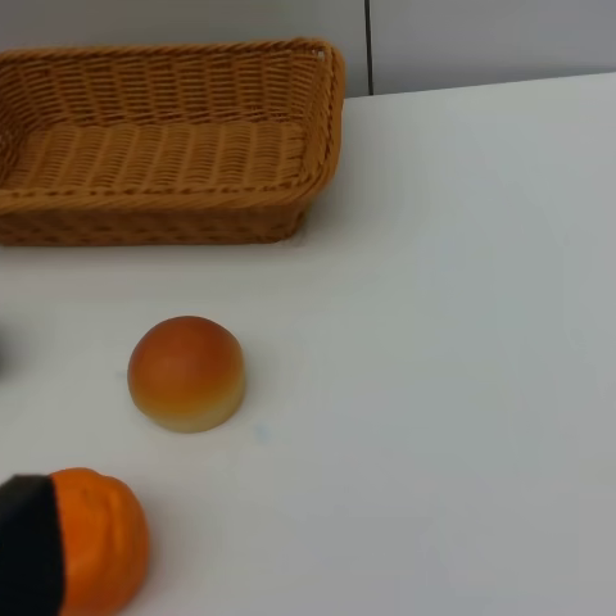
(1) Which thirds line could the tan basket at (140,225) reach without crossing the centre of the frame: right or left?
Solution: left
(2) Were the orange at (95,540) dragged directly toward the gripper, would it drift left or right in this view?
Solution: right
